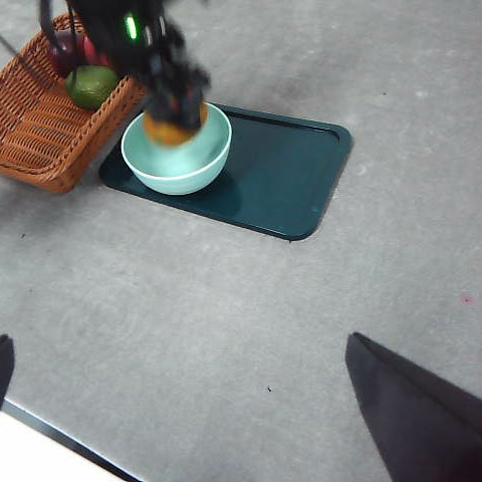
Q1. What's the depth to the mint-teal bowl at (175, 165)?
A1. 51.7 cm.

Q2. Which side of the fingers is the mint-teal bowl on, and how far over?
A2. 0.5 cm to the left.

